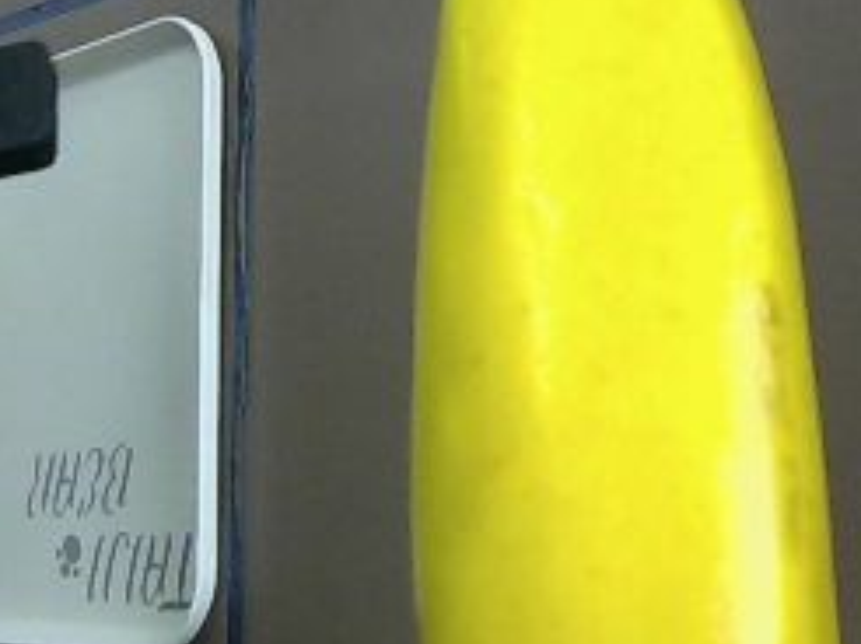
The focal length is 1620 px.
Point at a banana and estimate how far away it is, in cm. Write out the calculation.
Location: (621, 481)
Edge pixels: (416, 420), (814, 395)
Size in the image = √((814 − 416)² + (420 − 395)²) = 399 px
Actual size ≈ 3.6 cm
Depth = focal length × actual size / size in the image = 1620 × 3.6 / 399 = 14.6 cm
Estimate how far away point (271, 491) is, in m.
0.634
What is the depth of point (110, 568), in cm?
69.4
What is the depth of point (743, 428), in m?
0.140
